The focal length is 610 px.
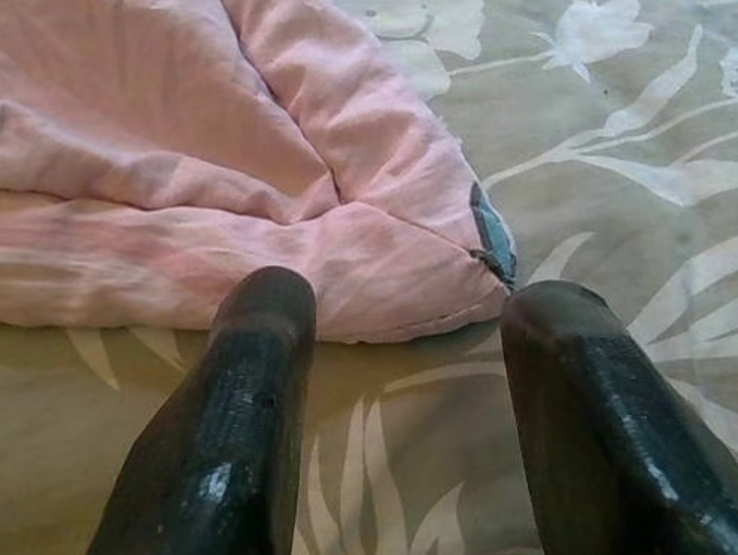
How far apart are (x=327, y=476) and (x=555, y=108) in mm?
172

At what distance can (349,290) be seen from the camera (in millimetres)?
191

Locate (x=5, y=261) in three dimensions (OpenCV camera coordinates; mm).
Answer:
(-115, -5, 188)

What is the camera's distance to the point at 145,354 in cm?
20.0

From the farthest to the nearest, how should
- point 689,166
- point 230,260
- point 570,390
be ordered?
point 689,166, point 230,260, point 570,390

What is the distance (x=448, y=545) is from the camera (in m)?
0.209

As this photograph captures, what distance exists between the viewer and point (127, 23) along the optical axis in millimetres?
213

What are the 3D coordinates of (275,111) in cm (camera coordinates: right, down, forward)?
(-3.4, -5.9, 21.5)

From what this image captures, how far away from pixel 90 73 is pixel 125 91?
0.015 metres

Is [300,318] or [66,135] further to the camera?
[66,135]

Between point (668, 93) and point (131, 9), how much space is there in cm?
21.7

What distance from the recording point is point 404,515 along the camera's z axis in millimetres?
205

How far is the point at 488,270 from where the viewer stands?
0.630ft

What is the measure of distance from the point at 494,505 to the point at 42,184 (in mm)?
186

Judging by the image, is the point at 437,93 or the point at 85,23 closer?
the point at 85,23

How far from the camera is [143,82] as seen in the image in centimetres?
21.3

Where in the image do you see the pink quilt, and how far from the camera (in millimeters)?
(136, 136), 209 millimeters

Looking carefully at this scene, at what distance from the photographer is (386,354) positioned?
0.202 meters
